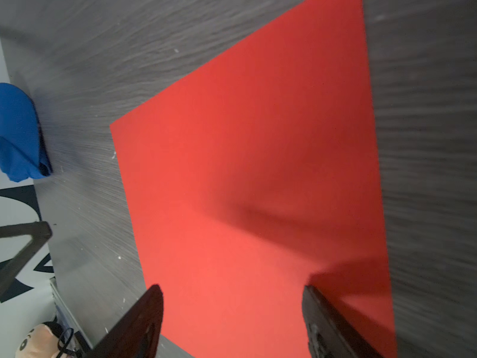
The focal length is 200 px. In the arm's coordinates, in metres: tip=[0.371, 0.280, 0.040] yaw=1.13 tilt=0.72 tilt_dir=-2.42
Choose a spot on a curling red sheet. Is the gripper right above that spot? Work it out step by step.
Curling red sheet: pixel (248, 159)
Spot straight below the gripper: (255, 272)
Gap right in the picture ≈ -0.004 m
Gap up in the picture ≈ 0.058 m
Picture right, in the arm's axes = (cos(yaw), sin(yaw)) = (cos(1.13), sin(1.13)) = (0.427, 0.904)
Picture up, in the arm's axes = (-sin(yaw), cos(yaw)) = (-0.904, 0.427)
Move = gap right × picture right + gap up × picture up = -0.004 × (0.427, 0.904) + 0.058 × (-0.904, 0.427) = (-0.054, 0.021) m
New position = tip + move = (0.371, 0.280) + (-0.054, 0.021) = (0.317, 0.301) m
Length of the move = √((-0.054)² + 0.021²) = 0.058 m
Lined up (within 0.02 m)? 0.058 ≥ 0.02, so no
